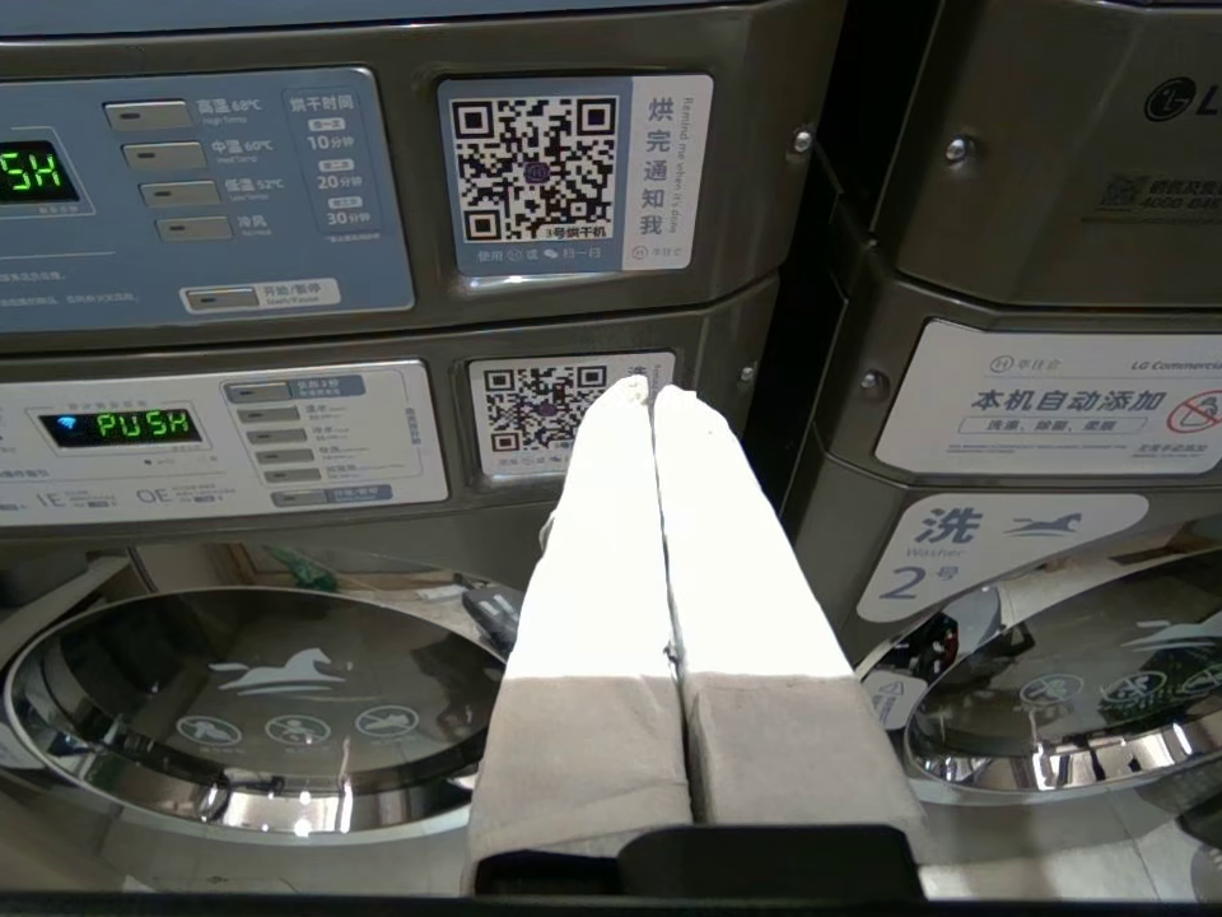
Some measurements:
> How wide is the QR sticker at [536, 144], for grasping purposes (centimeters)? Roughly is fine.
6 centimeters
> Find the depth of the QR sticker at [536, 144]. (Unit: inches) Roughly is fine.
12 inches
